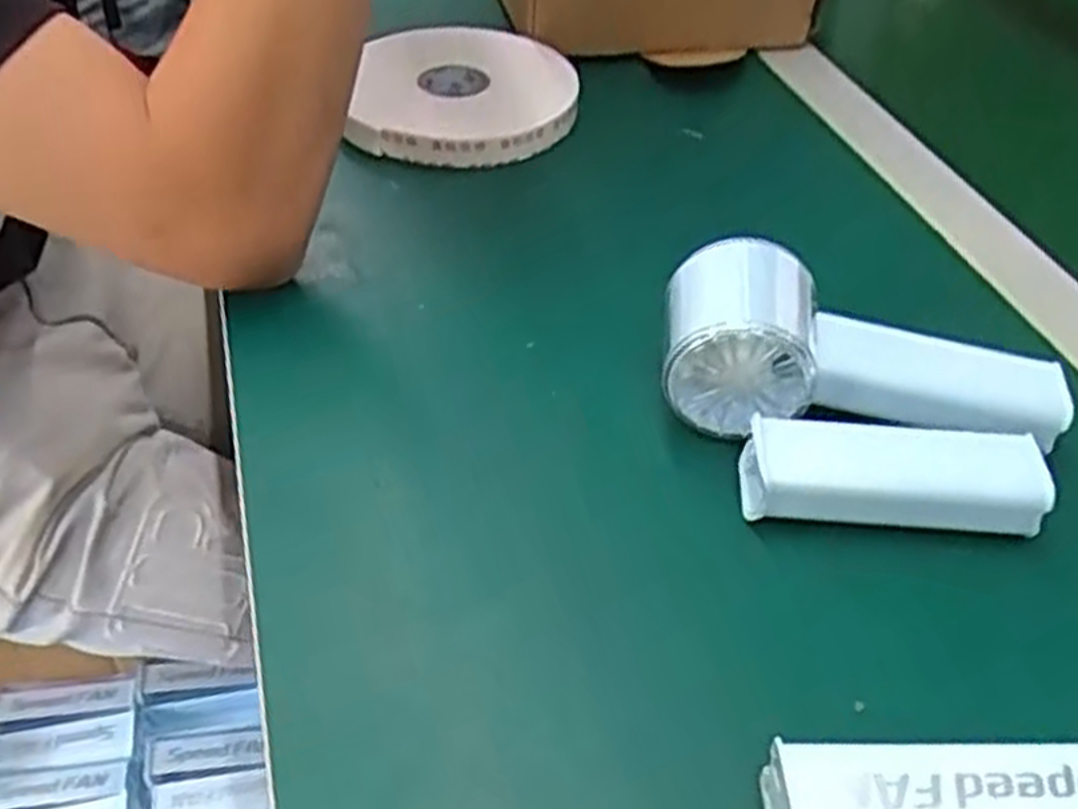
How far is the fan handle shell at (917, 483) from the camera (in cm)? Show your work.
Edges: (739, 468), (1056, 485)
Physical span ~ 11.4 cm
Span in the image = sqrt((1056 - 739)**2 + (485 - 468)**2) = 317 px
Focal length ~ 1030 px
Distance from the camera = focal length * physical span / span in the image = 1030 * 11.4 / 317 = 37.0 cm
